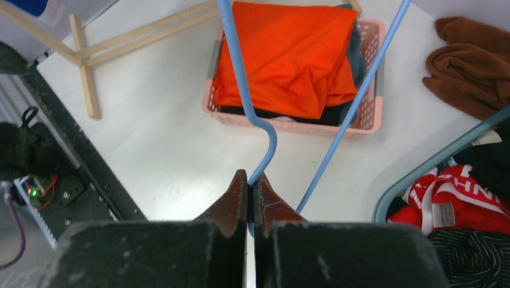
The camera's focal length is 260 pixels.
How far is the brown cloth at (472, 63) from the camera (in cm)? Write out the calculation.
Actual span ~ 15.5 cm
Edges: (461, 110), (482, 23)
Span in pixels = sqrt((482 - 461)**2 + (110 - 23)**2) = 89 px
Distance from the camera = focal length * actual span / span in pixels = 260 * 15.5 / 89 = 45.3 cm
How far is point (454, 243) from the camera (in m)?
0.34
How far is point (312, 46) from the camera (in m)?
0.42
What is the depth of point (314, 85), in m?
0.43
